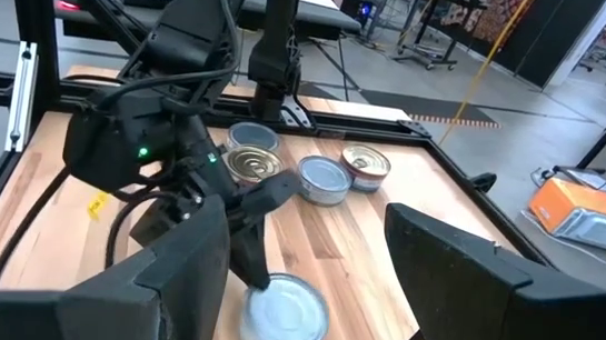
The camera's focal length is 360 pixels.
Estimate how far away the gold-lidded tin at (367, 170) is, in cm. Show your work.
True size ≈ 7.8 cm
Endpoints: (341, 154), (382, 180)
Size in pixels = √((382 − 341)² + (180 − 154)²) = 49 px
Distance from the camera = focal length × true size ÷ size in pixels = 360 × 7.8 ÷ 49 = 57.3 cm
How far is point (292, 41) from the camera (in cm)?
58.8
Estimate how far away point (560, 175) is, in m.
2.82
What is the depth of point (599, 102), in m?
5.21
